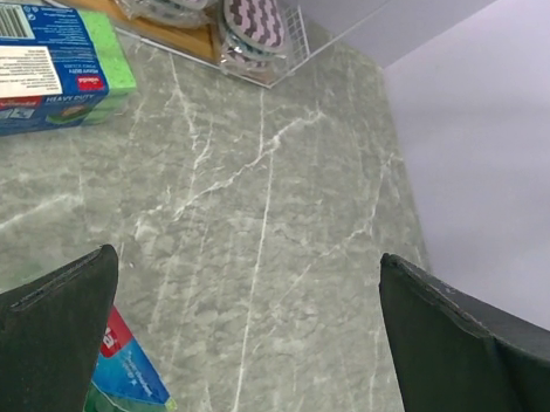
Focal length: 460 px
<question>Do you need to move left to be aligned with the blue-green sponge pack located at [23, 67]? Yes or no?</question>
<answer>yes</answer>
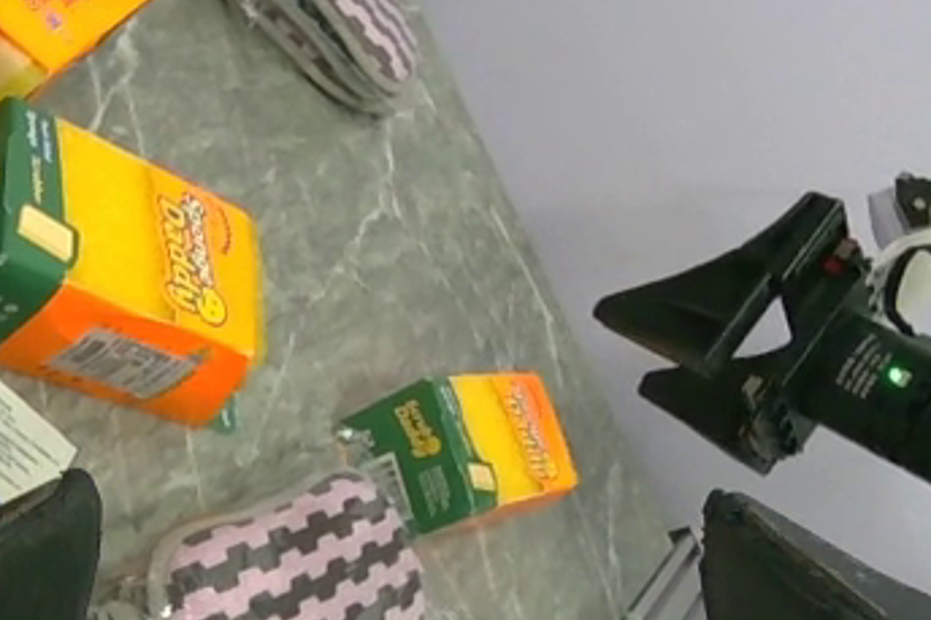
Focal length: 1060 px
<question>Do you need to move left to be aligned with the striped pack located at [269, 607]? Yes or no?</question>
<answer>yes</answer>
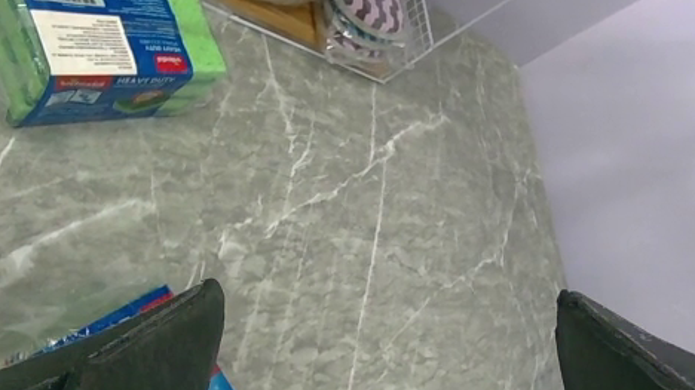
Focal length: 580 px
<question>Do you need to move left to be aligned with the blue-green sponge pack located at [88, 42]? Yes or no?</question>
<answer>yes</answer>
